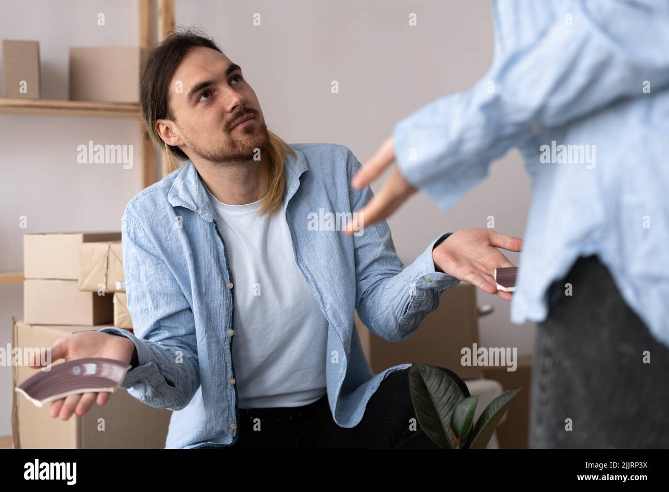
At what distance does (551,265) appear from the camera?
520 millimetres

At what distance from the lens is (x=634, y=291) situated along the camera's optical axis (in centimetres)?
50

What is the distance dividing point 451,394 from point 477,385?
1.20m

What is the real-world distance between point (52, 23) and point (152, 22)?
12.5 inches

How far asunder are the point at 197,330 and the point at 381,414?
1.28 ft

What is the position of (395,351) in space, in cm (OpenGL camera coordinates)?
(21, -36, -226)

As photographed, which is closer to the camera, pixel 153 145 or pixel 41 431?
pixel 41 431

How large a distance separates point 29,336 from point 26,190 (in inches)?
21.9

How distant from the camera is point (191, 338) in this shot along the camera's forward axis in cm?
131

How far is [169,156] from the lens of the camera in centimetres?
161

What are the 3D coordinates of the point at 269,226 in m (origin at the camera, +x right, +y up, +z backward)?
(-0.14, 0.04, -1.41)

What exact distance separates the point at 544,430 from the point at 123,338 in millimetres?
676

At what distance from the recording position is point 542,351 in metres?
0.55

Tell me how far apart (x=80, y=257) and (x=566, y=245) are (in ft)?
5.02

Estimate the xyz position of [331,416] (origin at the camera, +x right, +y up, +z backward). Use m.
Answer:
(-0.01, -0.35, -1.35)

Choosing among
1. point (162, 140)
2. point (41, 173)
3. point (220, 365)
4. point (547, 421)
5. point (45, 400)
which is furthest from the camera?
point (41, 173)

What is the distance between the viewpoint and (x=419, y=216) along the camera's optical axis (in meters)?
2.66

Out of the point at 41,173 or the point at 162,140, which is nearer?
the point at 162,140

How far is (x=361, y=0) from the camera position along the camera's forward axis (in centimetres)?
255

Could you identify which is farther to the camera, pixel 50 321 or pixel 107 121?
pixel 107 121

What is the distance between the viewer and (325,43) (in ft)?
8.22

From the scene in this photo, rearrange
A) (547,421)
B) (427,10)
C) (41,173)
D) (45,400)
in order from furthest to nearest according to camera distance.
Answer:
(427,10) → (41,173) → (45,400) → (547,421)

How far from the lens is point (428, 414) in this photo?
39.9 inches
